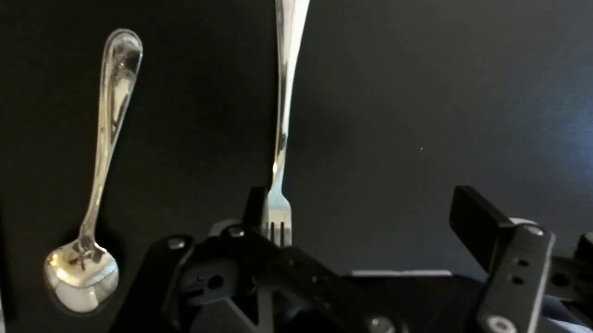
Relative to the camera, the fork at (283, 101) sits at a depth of 200 millimetres.
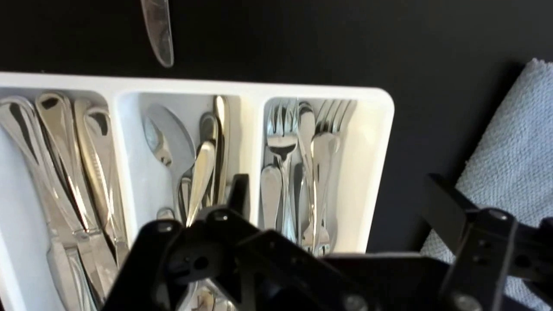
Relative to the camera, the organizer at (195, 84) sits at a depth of 204 millimetres.
